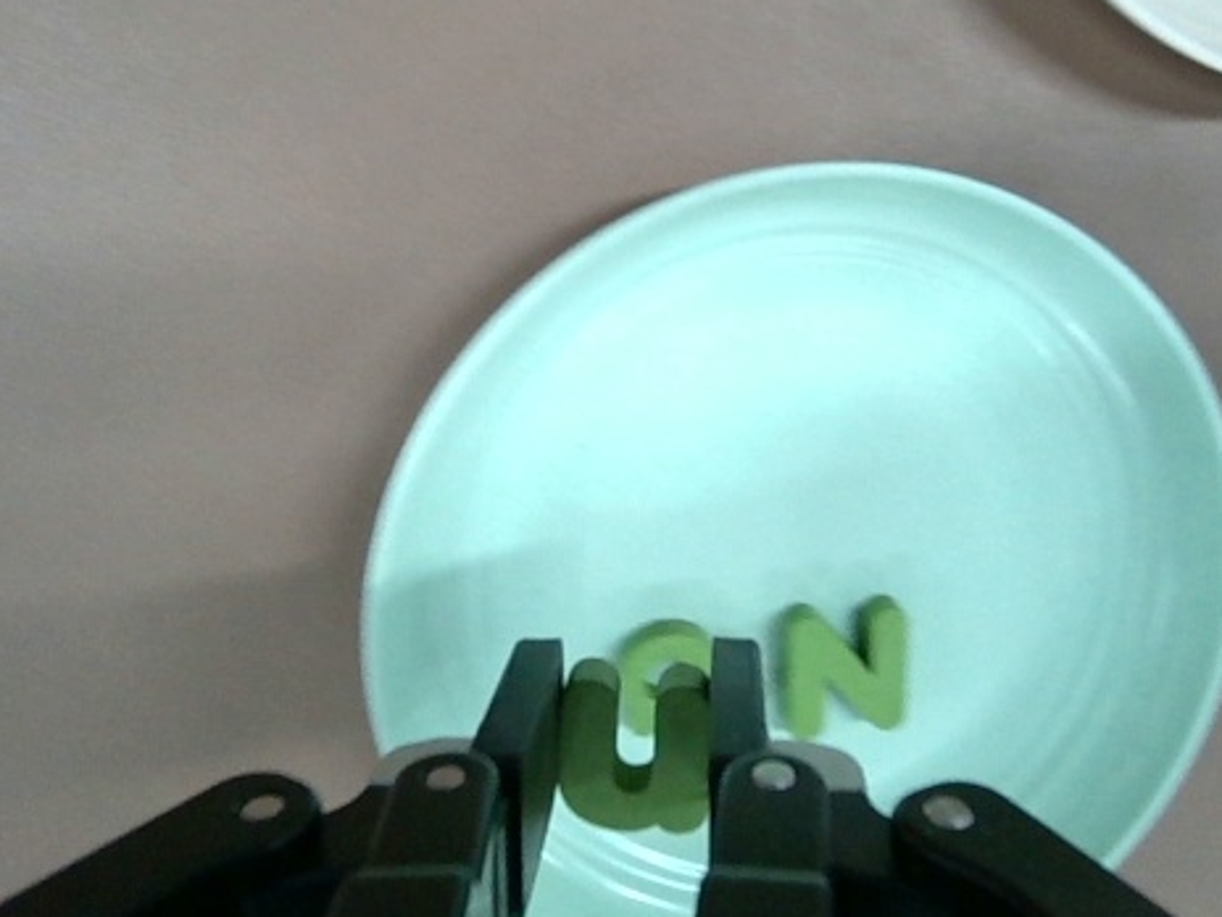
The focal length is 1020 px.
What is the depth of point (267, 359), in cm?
21.6
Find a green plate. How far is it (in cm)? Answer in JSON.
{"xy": [828, 386], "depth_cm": 23.3}
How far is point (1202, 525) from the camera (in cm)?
23.9
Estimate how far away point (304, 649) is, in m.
0.23
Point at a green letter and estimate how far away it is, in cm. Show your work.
Location: (867, 675)
Endpoints: (783, 667), (904, 667)
Span in the image = 904 - 783 = 121 px
Actual span ≈ 2.9 cm
Distance from the camera = focal length · actual span / span in the image = 1020 · 2.9 / 121 = 24.4 cm
